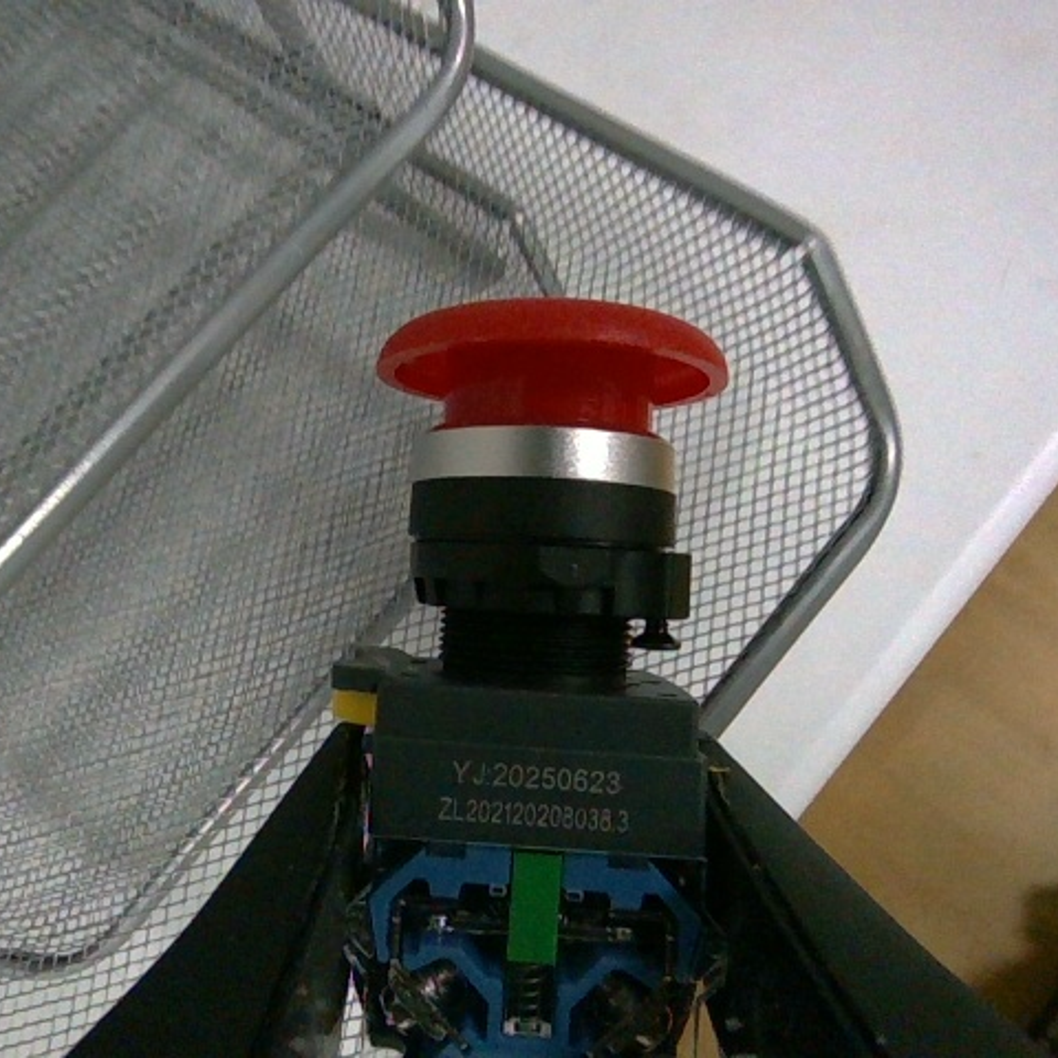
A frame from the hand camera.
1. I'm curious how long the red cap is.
Approx. 3.5cm
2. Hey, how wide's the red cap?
Approx. 1.2cm
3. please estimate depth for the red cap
Approx. 8.5cm
